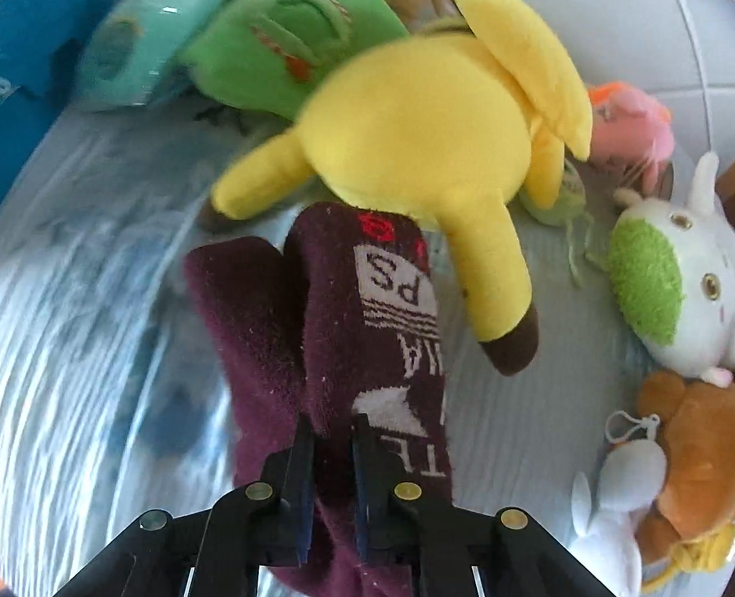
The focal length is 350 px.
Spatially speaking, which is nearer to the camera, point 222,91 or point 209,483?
point 209,483

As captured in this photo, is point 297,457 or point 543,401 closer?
point 297,457

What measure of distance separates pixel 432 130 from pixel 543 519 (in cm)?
24.3

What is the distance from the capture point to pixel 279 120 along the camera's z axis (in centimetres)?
28.6

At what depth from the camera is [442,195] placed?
0.533 ft

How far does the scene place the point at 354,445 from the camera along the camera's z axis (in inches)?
3.66

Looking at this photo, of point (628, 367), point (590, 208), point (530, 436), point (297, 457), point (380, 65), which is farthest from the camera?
point (590, 208)

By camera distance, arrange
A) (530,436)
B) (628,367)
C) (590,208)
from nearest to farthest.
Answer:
(530,436), (628,367), (590,208)

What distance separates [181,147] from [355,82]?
8.19 inches

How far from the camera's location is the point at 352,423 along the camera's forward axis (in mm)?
103

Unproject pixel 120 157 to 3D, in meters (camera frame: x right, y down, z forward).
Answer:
(-0.254, -0.159, 0.275)

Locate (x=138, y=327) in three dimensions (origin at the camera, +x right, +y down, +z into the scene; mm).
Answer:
(-157, 17, 200)

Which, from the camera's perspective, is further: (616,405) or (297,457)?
(616,405)

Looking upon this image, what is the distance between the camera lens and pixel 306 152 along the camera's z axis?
0.200 metres

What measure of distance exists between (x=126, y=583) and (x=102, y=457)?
0.197m

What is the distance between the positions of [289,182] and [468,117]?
0.395 feet

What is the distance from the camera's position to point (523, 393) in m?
0.207

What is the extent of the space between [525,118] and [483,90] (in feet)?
0.100

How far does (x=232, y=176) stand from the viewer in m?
0.212

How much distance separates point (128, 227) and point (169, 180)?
5.7 centimetres

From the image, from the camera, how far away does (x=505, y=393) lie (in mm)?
207

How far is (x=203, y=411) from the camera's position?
0.188m

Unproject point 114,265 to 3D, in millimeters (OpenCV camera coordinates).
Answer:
(-203, -32, 226)
